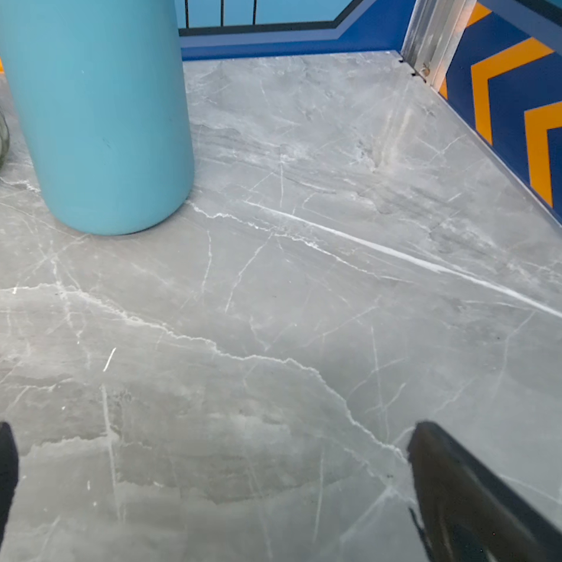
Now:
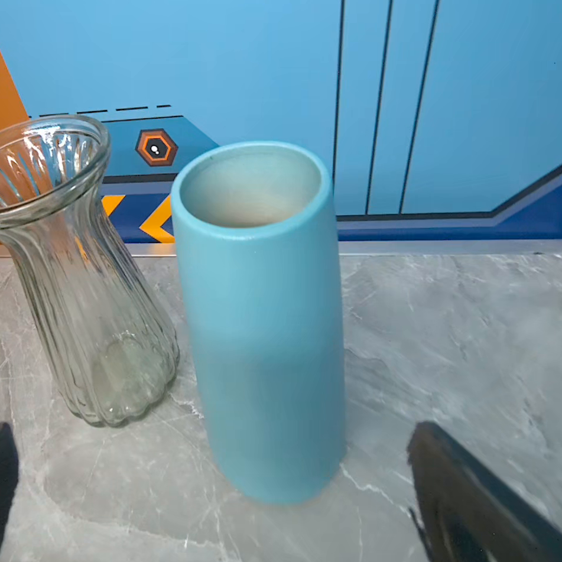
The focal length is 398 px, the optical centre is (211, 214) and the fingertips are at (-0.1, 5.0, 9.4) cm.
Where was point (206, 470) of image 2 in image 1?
[42, 230]
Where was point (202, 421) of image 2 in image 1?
[38, 193]
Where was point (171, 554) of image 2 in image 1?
out of view
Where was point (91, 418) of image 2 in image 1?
out of view
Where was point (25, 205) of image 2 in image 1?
out of view
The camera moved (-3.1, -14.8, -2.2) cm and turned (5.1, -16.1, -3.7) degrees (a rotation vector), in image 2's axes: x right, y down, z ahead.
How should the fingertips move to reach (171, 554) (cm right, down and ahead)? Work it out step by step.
In image 1: out of view, so can't triangulate
Depth by eye ≈ 25.9 cm
Right of the camera ≈ -2.6 cm
Down from the camera ≈ 20.7 cm
From the fingertips = (right, down, depth) − fingertips = (-2.6, 20.7, 25.9) − (-0.1, 5.0, 9.4) = (-2.5, 15.7, 16.5) cm
Would closing now pinch that exact spot? no
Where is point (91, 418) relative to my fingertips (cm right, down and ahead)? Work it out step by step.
In image 1: out of view, so can't triangulate
Depth by eye ≈ 30.9 cm
Right of the camera ≈ -9.3 cm
Down from the camera ≈ 14.8 cm
From the fingertips = (right, down, depth) − fingertips = (-9.3, 14.8, 30.9) − (-0.1, 5.0, 9.4) = (-9.2, 9.8, 21.5) cm
Would closing now pinch that exact spot? no
